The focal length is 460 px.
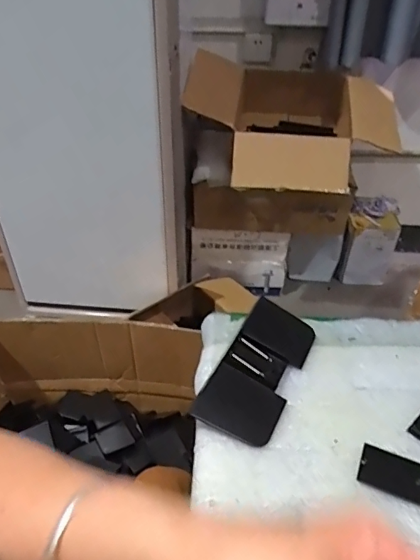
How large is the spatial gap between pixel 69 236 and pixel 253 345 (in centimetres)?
120.1

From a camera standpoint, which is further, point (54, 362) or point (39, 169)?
point (39, 169)

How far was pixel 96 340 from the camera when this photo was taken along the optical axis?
1.029 meters

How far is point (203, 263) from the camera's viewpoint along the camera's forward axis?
5.578 ft

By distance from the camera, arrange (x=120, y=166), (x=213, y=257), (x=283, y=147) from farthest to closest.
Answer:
(x=213, y=257) > (x=120, y=166) > (x=283, y=147)

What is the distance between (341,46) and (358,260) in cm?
72.0

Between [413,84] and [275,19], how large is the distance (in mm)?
483

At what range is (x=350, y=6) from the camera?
128.3 centimetres

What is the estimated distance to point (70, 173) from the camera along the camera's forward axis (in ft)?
4.516

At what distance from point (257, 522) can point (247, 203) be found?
1316 millimetres

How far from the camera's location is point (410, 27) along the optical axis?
1.355 m

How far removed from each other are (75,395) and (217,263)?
0.754 meters

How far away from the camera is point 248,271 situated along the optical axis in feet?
5.587

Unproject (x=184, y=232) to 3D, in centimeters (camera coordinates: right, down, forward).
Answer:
(-8.3, -15.7, 154.3)

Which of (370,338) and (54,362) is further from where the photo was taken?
(54,362)

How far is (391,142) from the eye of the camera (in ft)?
4.159

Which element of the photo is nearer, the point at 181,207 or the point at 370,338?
the point at 370,338

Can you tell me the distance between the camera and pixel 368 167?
173.2 cm

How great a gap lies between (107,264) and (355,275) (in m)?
0.911

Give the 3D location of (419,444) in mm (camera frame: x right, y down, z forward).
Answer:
(178, 140, 396)

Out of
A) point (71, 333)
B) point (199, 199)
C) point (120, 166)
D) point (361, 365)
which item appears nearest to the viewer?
point (361, 365)

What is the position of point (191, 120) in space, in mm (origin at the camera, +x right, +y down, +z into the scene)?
(-61, -530, 1551)

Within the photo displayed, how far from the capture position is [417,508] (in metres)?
0.352
